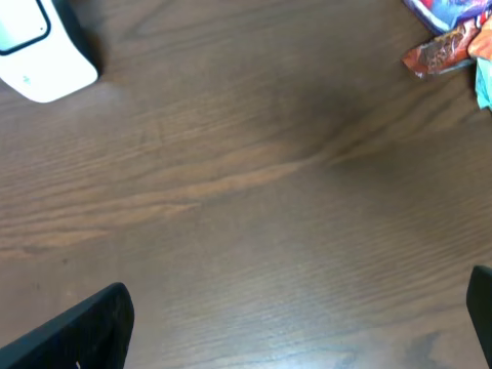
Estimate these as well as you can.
- remaining fingertip advance to the white scanner near x=30, y=32? Answer in a sentence.
- The along-axis distance from the fingertips to the white scanner near x=30, y=32 works out to 320 mm.
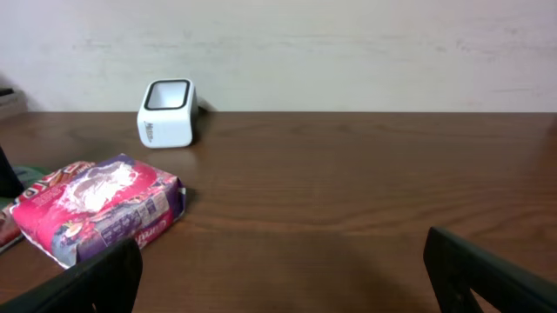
- remaining fingertip advance to the snack near x=120, y=201? Answer in a sentence.
- The along-axis distance from the fingertips to the snack near x=120, y=201 works out to 165 mm.
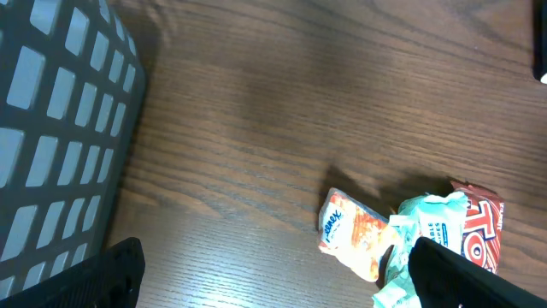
- remaining fingertip advance to the red snack packet near x=481, y=242? Answer in a sentence.
- The along-axis distance from the fingertips to the red snack packet near x=481, y=242 works out to 111 mm.
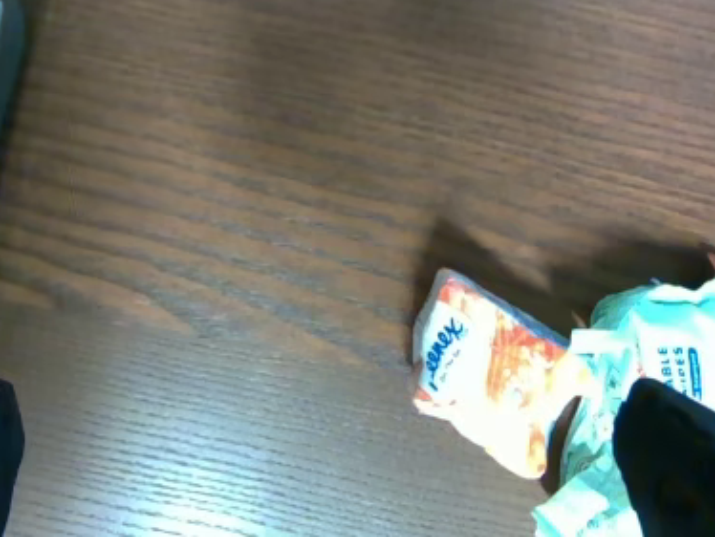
- remaining fingertip advance to the snack near x=499, y=377? Answer in a sentence.
- The along-axis distance from the fingertips to the snack near x=499, y=377 works out to 95 mm.
